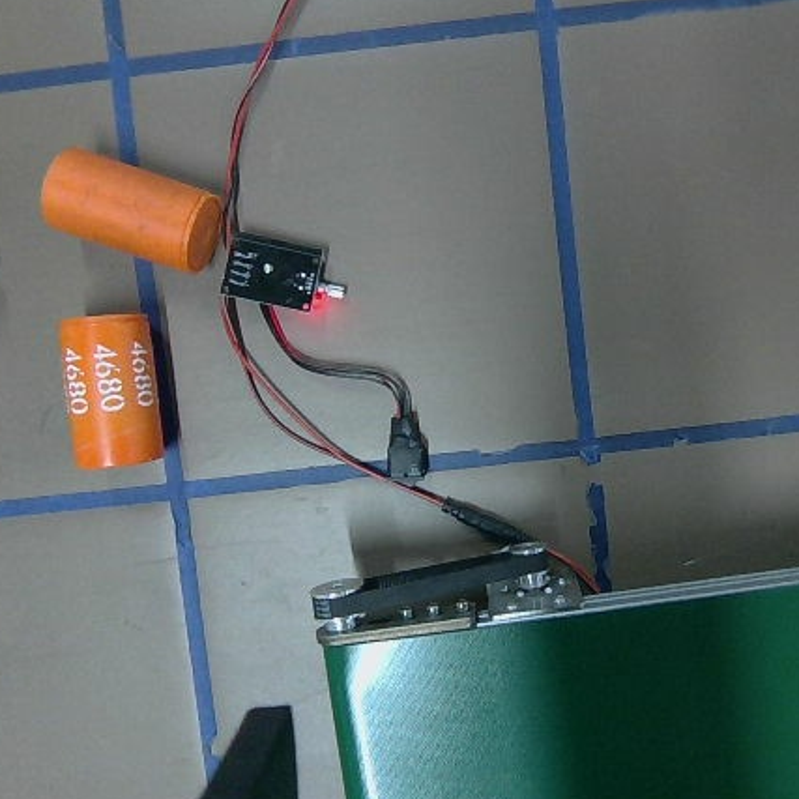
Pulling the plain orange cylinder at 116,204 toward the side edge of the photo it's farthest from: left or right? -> right
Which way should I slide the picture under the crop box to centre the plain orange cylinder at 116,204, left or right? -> right
